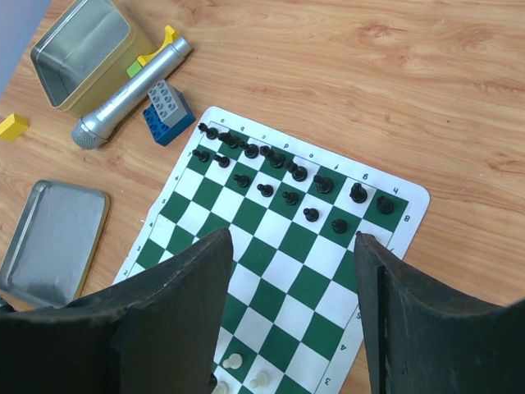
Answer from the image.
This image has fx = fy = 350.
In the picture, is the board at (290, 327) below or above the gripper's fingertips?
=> below
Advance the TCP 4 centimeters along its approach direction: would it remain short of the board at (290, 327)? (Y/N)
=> Y
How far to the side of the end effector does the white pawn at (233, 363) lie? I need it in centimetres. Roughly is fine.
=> 7 left
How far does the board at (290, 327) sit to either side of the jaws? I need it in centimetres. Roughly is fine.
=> 1 left
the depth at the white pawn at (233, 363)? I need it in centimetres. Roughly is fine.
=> 39
